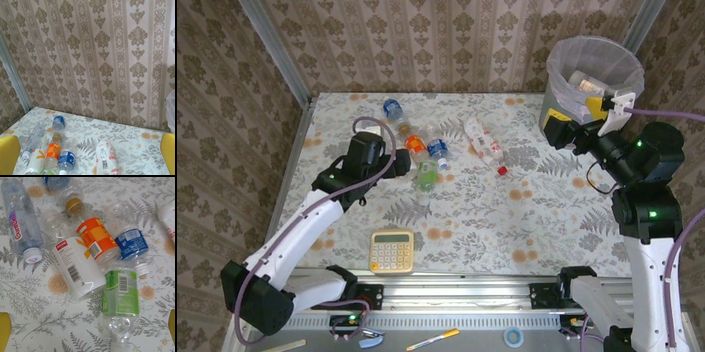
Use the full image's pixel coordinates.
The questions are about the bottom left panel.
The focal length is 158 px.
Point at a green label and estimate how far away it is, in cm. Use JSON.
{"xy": [121, 297], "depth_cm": 26.1}
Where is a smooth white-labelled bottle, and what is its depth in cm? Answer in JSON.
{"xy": [76, 267], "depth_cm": 25.8}
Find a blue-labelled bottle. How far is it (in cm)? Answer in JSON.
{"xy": [129, 241], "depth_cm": 30.6}
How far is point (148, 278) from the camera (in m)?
0.348
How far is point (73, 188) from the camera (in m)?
0.340
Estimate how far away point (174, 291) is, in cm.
34.6
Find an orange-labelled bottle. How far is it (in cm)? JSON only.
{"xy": [96, 239], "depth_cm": 29.4}
